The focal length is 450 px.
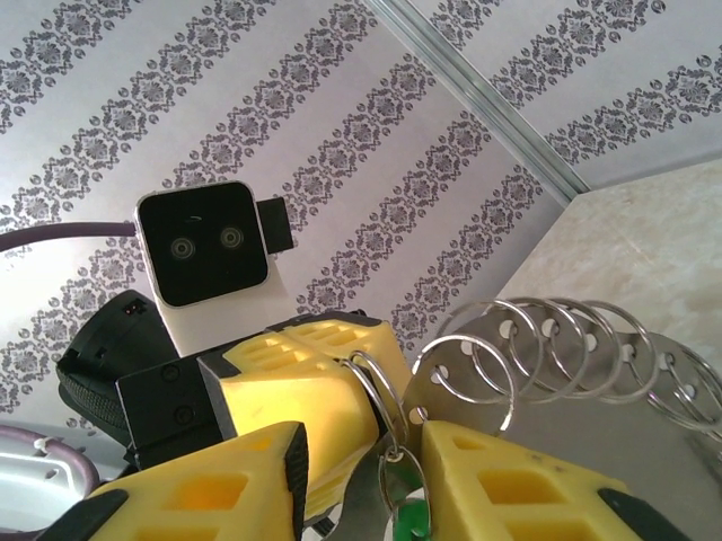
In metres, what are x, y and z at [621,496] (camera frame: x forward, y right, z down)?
(0.062, 0.037, 0.031)

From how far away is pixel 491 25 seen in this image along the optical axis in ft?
2.077

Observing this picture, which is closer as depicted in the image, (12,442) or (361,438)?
(361,438)

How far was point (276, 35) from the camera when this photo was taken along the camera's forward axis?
2.292 feet

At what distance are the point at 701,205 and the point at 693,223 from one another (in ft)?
0.093

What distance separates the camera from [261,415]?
4.00 inches

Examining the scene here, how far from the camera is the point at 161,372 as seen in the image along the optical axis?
5.97 inches

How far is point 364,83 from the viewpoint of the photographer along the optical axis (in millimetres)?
726

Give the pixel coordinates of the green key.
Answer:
(412, 521)

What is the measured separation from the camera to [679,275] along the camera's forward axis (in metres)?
0.418

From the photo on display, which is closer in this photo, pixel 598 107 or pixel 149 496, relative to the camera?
pixel 149 496

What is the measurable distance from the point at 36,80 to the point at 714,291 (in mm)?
865

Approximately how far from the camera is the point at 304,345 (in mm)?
125

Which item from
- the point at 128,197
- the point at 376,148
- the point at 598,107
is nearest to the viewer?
the point at 598,107

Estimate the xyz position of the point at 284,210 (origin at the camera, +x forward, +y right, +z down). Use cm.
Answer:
(18.4, -3.2, -2.7)

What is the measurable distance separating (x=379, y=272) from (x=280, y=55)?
38.0 cm

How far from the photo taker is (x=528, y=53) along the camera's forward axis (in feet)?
2.057

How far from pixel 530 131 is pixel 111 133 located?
2.191 ft
